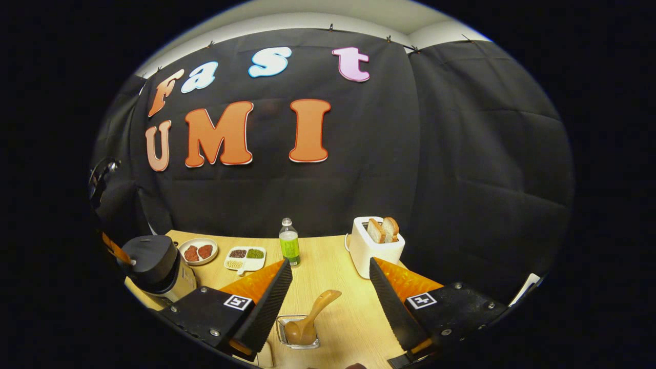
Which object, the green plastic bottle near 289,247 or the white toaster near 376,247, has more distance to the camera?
the green plastic bottle
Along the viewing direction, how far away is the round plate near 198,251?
0.471 meters
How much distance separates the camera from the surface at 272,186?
0.664 meters
